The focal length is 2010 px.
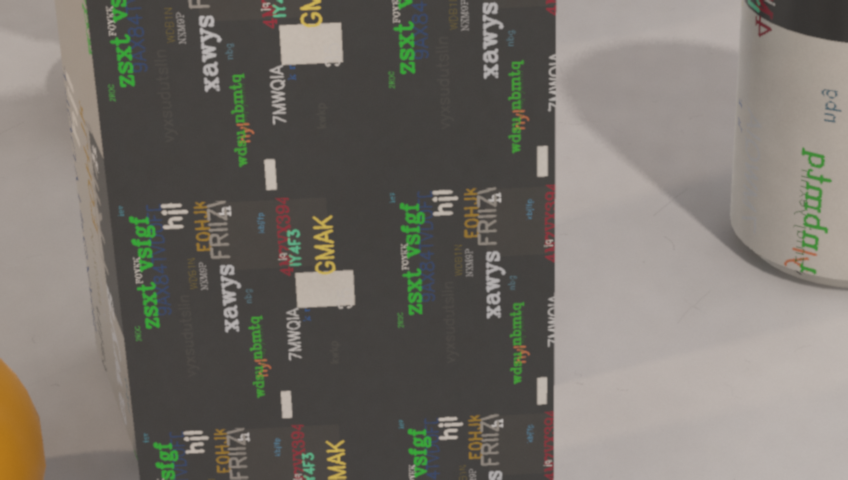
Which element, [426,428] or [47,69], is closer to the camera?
[426,428]

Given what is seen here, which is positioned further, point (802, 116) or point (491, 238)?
point (802, 116)

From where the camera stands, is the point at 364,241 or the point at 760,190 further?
the point at 760,190

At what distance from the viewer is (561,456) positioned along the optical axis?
21.33 inches

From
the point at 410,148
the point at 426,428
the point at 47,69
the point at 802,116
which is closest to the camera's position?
the point at 410,148

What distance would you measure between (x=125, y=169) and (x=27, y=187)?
0.284m

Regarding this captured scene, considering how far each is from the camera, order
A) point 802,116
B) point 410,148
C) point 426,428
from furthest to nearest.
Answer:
point 802,116
point 426,428
point 410,148

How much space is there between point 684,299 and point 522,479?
166mm

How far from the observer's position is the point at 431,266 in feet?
1.427

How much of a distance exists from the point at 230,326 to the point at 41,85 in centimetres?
35.7

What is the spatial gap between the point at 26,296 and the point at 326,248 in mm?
221

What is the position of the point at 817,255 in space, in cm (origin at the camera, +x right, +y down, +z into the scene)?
(12.0, 0.5, 61.0)

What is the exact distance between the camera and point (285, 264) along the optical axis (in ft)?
1.420

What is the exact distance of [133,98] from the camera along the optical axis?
41.2 centimetres

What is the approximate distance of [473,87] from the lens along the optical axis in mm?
416

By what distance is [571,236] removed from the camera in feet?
2.140

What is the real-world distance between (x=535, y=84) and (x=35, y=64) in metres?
0.415

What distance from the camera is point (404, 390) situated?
450mm

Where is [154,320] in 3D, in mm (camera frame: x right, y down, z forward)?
(-59, 18, 437)

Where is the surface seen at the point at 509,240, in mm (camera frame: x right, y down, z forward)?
(18, 0, 433)

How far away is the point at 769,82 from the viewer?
598 millimetres

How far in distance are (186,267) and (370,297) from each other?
4.0 cm

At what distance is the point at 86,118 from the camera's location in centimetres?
52.1
